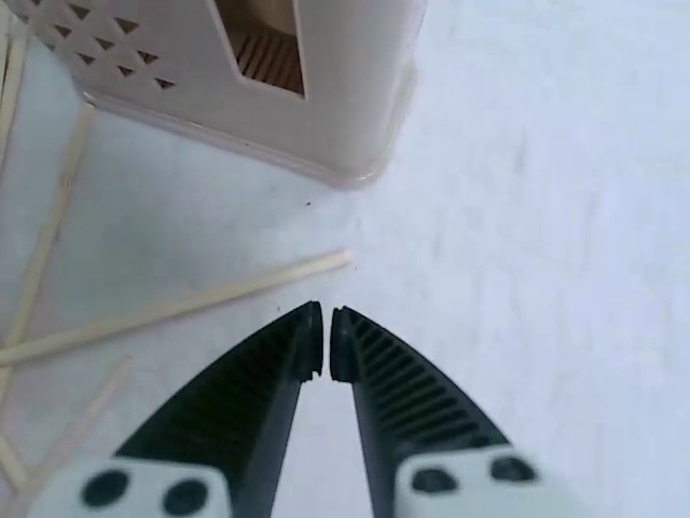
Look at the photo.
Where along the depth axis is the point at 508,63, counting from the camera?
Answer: About 227 mm.
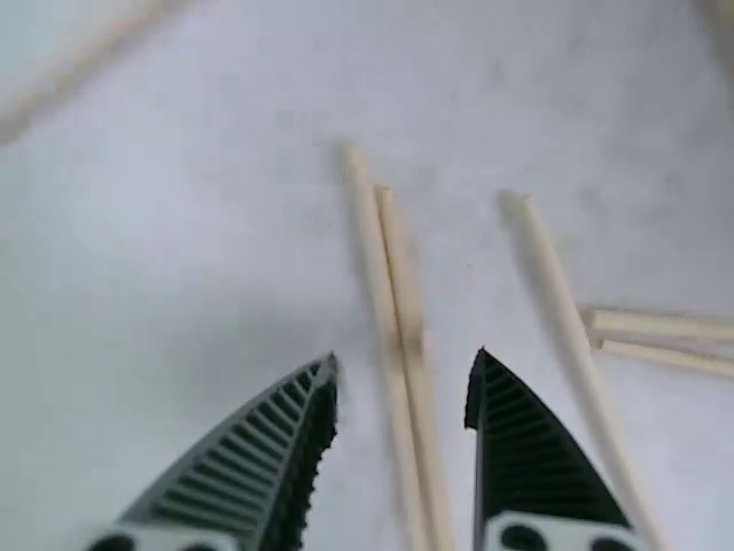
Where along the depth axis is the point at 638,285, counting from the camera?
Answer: About 148 mm.
